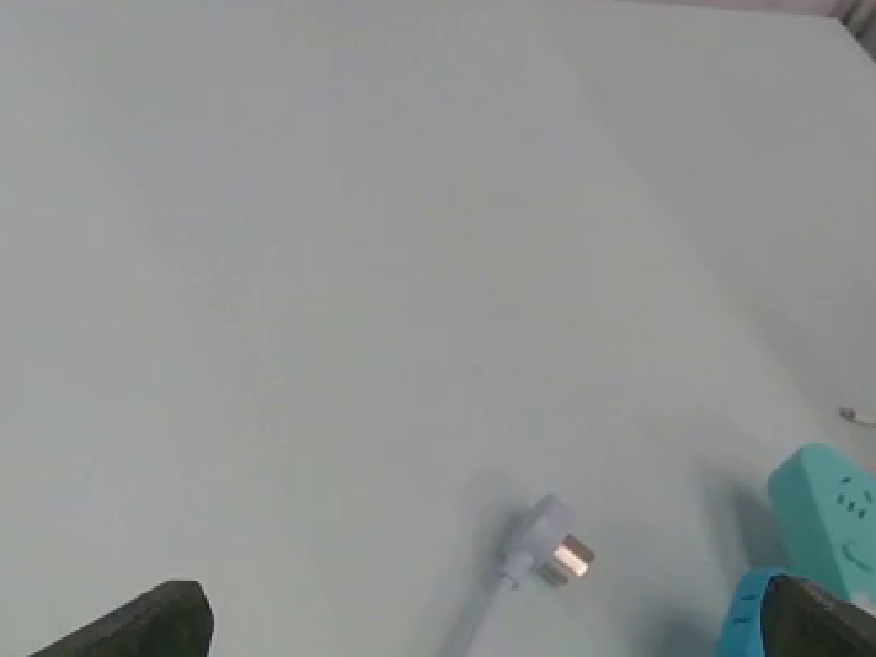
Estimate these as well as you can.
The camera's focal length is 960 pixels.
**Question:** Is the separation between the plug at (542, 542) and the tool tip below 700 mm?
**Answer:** yes

